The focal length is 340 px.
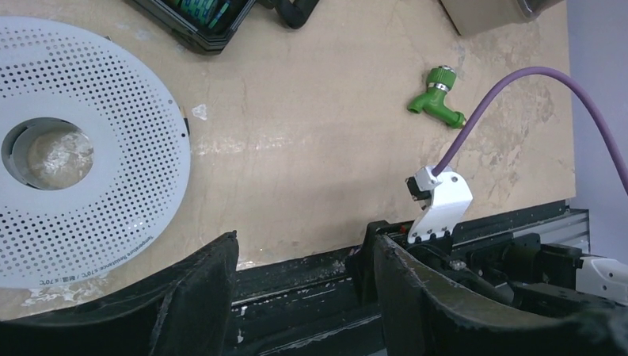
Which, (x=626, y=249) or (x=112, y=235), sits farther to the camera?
(x=626, y=249)

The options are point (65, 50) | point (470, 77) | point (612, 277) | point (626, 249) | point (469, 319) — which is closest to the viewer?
point (469, 319)

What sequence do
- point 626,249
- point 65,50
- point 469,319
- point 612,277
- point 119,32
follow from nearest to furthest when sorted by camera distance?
point 469,319 → point 65,50 → point 119,32 → point 612,277 → point 626,249

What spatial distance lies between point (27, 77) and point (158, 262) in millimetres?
194

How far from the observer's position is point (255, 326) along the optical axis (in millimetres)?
391

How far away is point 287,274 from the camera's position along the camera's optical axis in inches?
16.31

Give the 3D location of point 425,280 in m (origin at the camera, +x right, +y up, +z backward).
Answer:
(0.031, -0.028, -0.092)

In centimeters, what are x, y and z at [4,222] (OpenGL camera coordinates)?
(-22.1, -3.2, -24.7)

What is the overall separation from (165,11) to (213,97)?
0.305 feet

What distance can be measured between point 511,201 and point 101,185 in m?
0.639

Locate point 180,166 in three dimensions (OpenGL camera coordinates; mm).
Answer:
(-116, 9, -298)

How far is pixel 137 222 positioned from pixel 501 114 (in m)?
0.603

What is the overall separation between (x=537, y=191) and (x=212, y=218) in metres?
0.621

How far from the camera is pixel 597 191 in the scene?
0.706 m

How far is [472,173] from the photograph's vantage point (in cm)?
56.8

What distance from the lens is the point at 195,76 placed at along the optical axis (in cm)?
36.9

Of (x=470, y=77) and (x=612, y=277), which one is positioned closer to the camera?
(x=612, y=277)

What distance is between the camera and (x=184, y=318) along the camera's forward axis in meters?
0.089

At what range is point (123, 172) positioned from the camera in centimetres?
27.9

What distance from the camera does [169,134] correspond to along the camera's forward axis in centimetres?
29.5

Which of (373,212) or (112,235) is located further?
(373,212)

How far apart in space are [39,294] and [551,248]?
0.648 m

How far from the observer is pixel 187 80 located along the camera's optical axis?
0.365m
